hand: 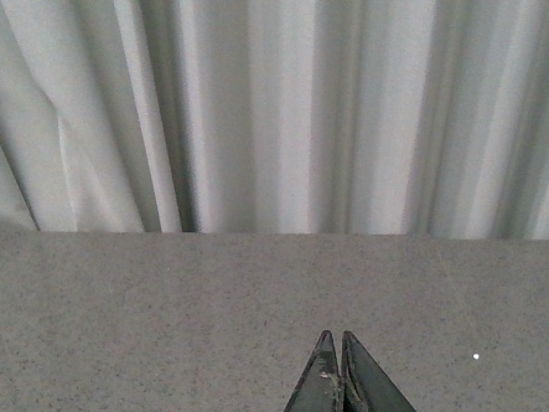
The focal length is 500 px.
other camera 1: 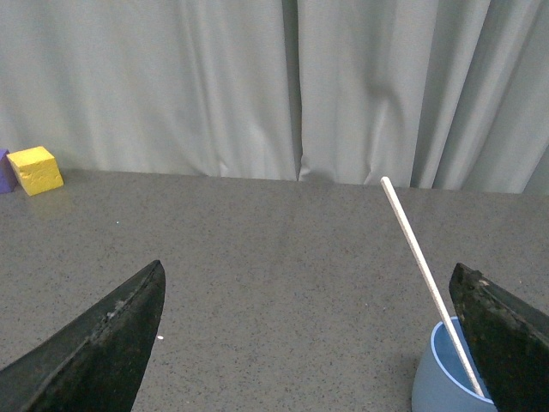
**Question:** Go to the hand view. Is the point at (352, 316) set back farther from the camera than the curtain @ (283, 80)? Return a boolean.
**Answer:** false

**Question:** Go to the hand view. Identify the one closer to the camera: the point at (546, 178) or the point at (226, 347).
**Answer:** the point at (226, 347)

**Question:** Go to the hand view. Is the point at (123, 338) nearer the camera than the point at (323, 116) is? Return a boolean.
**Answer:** true

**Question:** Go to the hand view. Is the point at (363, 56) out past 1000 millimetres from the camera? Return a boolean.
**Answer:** false

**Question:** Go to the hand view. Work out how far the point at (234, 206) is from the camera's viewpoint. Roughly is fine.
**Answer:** 717 millimetres

